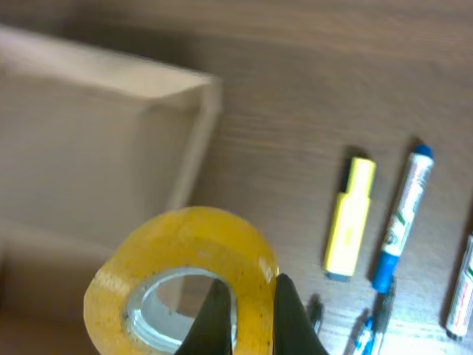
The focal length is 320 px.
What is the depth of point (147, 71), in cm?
24.4
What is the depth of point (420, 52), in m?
0.285
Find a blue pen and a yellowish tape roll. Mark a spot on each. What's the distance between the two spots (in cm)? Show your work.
Blue pen: at (420, 158), depth ≈ 28.3 cm
Yellowish tape roll: at (196, 241), depth ≈ 8.7 cm
Gap in the image plane ≈ 16.7 cm
Depth gap = 28.3 − 8.7 = 19.6 cm
Straight-line distance = √(gap in the image plane² + depth gap²) = √(16.7² + 19.6²) = 25.7 cm
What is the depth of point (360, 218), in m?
0.291
